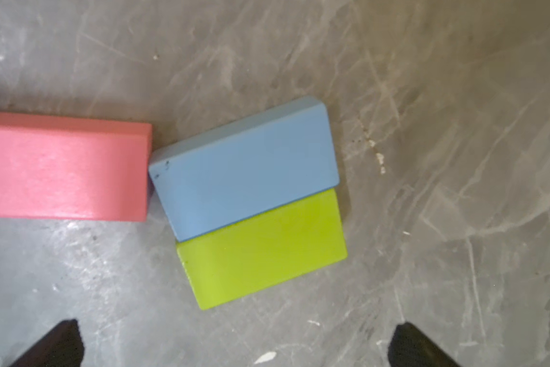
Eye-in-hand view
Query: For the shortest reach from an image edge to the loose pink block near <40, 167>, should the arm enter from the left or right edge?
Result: Left.
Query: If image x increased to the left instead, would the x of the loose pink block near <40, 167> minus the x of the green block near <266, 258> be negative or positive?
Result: Positive.
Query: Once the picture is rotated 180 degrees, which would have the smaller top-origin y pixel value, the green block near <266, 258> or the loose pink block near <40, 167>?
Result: The green block.
